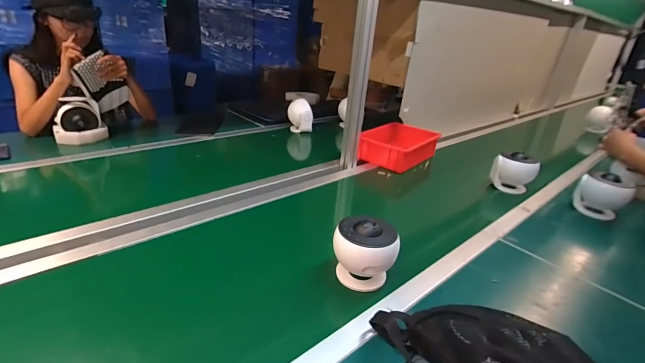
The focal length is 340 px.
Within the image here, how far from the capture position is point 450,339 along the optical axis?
0.46 meters

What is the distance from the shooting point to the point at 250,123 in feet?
5.00

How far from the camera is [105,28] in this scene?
218.2 cm

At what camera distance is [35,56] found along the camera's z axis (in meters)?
1.24

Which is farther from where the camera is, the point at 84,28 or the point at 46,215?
the point at 46,215

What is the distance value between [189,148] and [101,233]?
0.96 m

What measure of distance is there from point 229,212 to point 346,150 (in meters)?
0.45

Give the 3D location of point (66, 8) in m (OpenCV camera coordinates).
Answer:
(-0.851, -0.573, 1.123)

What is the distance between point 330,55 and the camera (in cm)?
163.1

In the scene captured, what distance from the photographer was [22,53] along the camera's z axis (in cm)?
122.8

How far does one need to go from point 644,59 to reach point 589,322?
1103 mm

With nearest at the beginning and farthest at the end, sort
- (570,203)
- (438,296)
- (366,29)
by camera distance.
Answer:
(438,296) < (366,29) < (570,203)

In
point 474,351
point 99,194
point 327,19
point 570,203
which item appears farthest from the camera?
point 327,19

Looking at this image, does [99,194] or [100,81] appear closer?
[100,81]

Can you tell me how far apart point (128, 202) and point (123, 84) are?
1.699ft

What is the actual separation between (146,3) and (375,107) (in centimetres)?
162.1

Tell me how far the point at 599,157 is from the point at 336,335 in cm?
169.0

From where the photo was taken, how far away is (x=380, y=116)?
200.8 centimetres

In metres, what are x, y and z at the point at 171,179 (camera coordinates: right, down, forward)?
(-0.718, -0.010, 1.610)

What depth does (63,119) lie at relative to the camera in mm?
1116

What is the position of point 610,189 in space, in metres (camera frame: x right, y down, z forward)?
(0.860, 0.022, 1.009)

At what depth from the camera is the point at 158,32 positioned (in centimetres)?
229.1

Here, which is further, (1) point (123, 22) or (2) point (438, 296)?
(1) point (123, 22)
